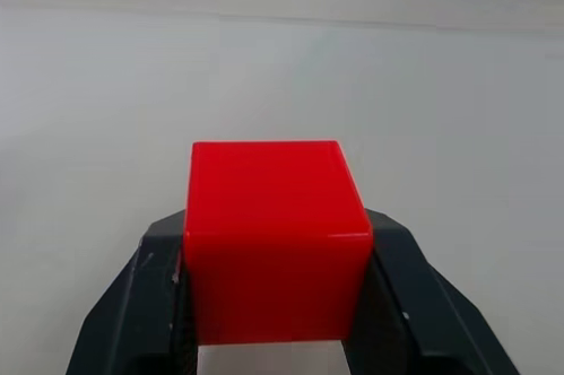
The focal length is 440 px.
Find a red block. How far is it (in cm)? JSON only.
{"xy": [278, 232], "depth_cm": 6.7}
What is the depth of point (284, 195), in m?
0.07
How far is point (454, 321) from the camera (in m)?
0.06
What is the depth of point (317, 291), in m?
0.07
